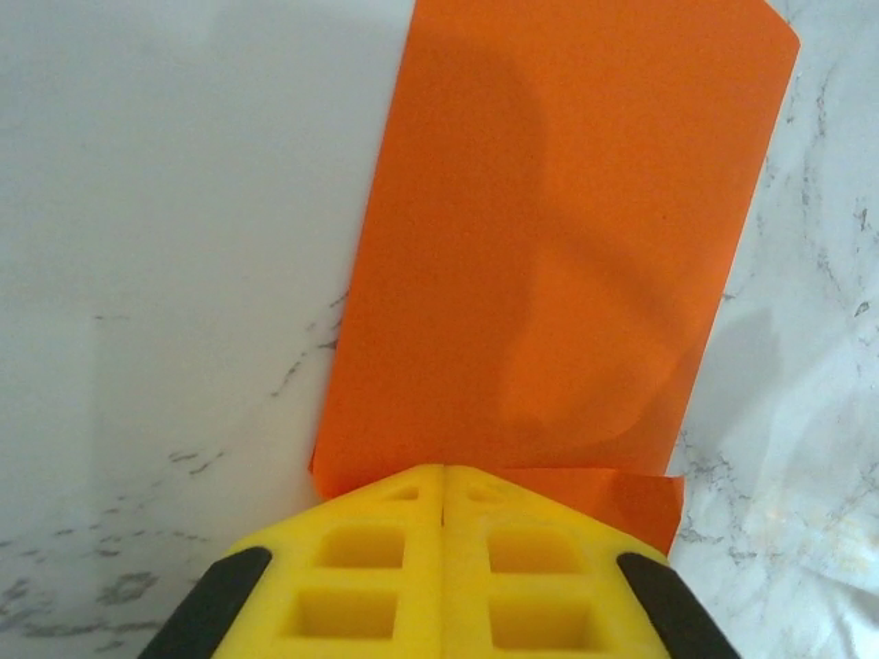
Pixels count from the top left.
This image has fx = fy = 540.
* **offset from gripper axis to the orange paper @ (574, 144):** right by 2 centimeters, up by 5 centimeters
* **forward reach from the gripper tips to the orange paper @ (574, 144):** 3 centimeters
